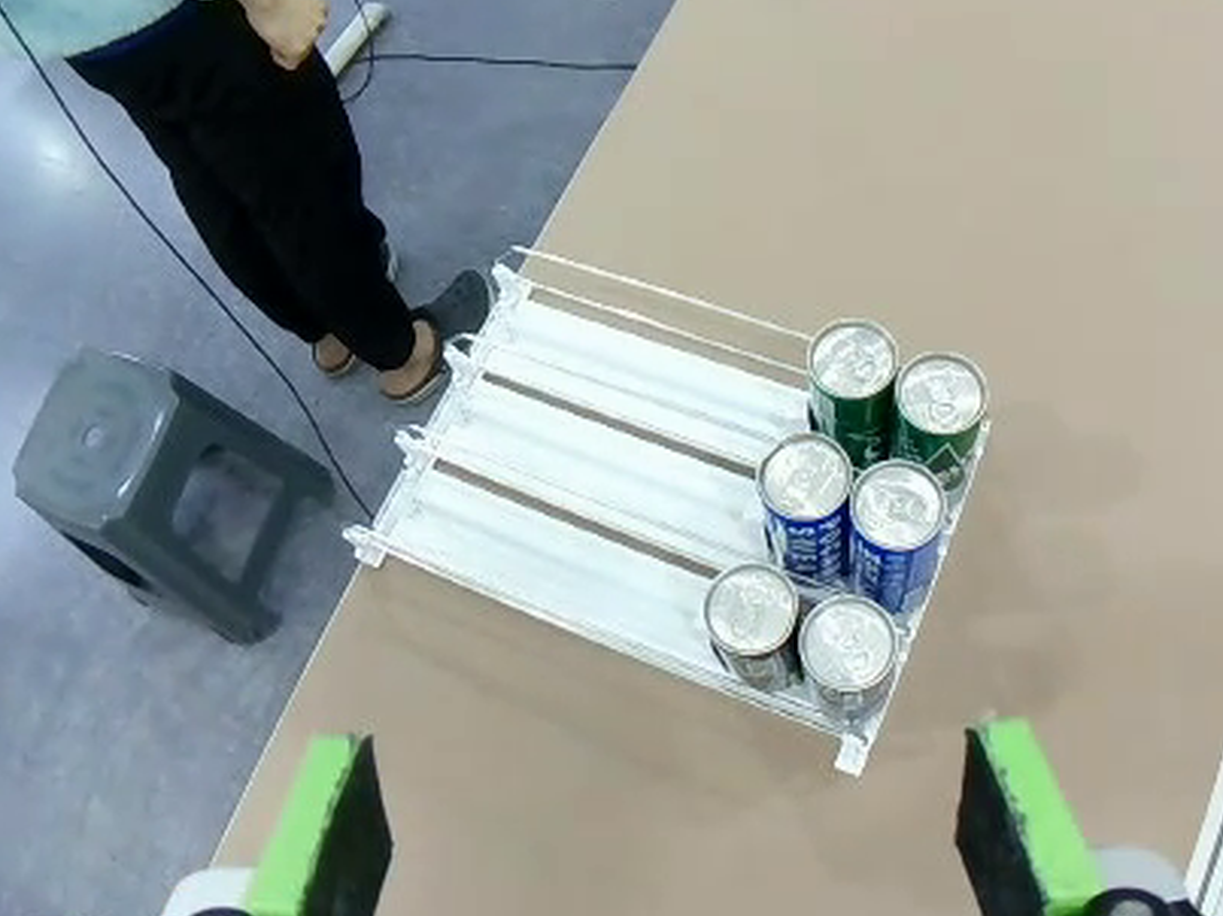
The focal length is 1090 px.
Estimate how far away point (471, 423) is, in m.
0.785
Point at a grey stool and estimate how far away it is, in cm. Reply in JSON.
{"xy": [113, 447], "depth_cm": 141.5}
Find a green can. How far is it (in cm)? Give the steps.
Pixel: (848, 356)
Edge pixels: (811, 394), (893, 394)
Apparent span = 893 - 811 = 82 px
Physical span ≈ 4.6 cm
Distance from the camera = focal length * physical span / apparent span = 1090 * 4.6 / 82 = 61.1 cm
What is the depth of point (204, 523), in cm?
179.7
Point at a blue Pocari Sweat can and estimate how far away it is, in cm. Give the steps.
Pixel: (808, 474)
Edge pixels: (766, 509), (848, 509)
Apparent span = 848 - 766 = 82 px
Physical span ≈ 4.4 cm
Distance from the camera = focal length * physical span / apparent span = 1090 * 4.4 / 82 = 58.5 cm
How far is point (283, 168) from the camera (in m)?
1.277
